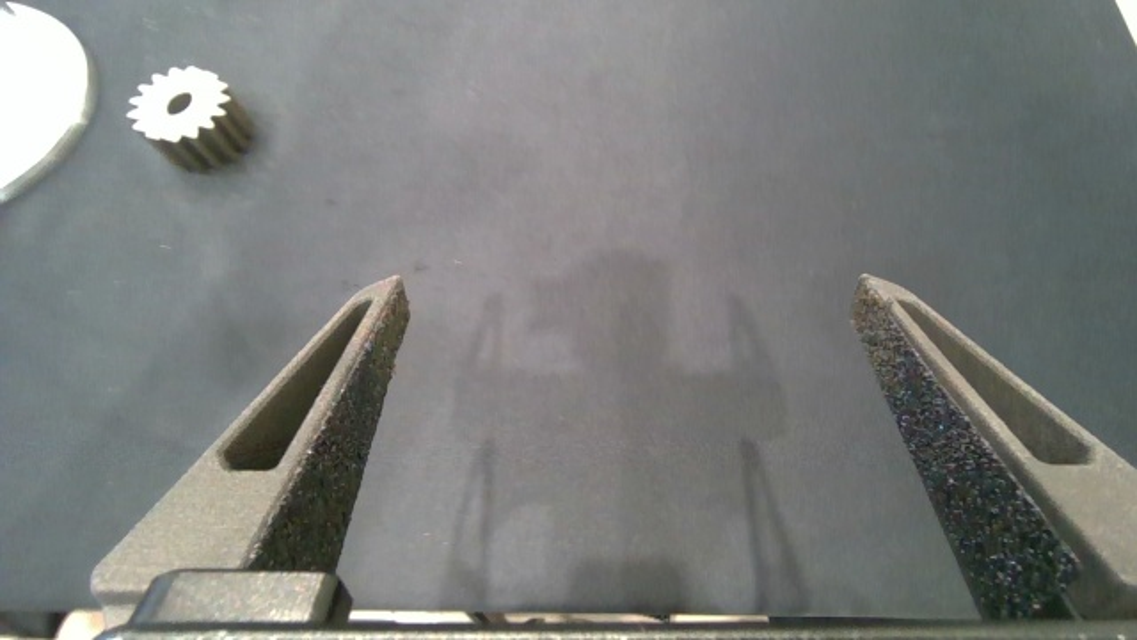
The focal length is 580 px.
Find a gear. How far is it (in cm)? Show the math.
Position in the image: (187, 114)
Edge pixels: (163, 152), (223, 82)
Apparent span = √((223 - 163)² + (152 - 82)²) = 92 px
Physical span ≈ 4.2 cm
Distance from the camera = focal length × physical span / apparent span = 580 × 4.2 / 92 = 26.5 cm
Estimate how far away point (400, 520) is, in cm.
21.9
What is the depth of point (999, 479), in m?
0.079
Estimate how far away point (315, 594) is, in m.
0.061
